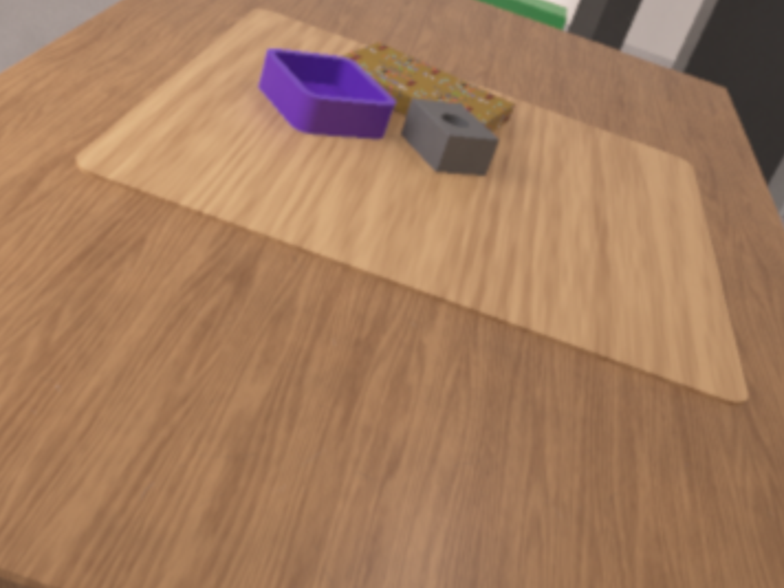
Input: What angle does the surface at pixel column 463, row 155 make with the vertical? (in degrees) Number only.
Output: 0
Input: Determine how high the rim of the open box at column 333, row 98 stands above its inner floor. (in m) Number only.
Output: 0.02
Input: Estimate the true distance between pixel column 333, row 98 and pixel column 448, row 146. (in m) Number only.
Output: 0.09
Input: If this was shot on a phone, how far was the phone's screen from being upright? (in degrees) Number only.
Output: 29
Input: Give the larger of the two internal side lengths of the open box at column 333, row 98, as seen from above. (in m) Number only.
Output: 0.08
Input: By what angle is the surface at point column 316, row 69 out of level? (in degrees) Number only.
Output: 89
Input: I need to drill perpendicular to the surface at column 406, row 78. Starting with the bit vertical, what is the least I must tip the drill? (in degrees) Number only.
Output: 0
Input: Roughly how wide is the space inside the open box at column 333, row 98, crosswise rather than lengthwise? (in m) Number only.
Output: 0.07
